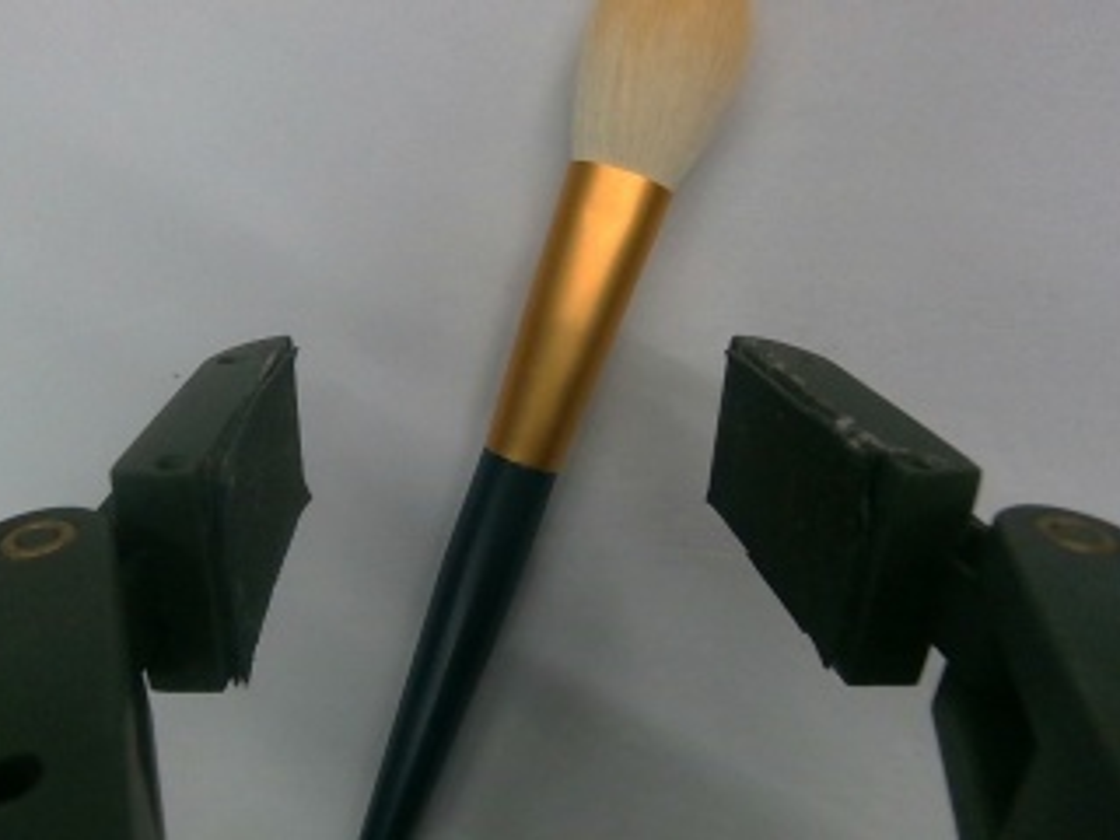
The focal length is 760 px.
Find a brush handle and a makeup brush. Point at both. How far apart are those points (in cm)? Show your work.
Brush handle: pixel (502, 509), depth: about 11.7 cm
Makeup brush: pixel (666, 43), depth: about 10.2 cm
Offset across the image: about 6.8 cm
Depth offset = 11.7 - 10.2 = 1.5 cm
Total distance = sqrt(offset across the image^2 + depth offset^2) = sqrt(6.8^2 + 1.5^2) = 7.0 cm
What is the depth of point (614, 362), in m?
0.121
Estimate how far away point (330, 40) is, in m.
0.122
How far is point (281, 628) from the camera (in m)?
0.134
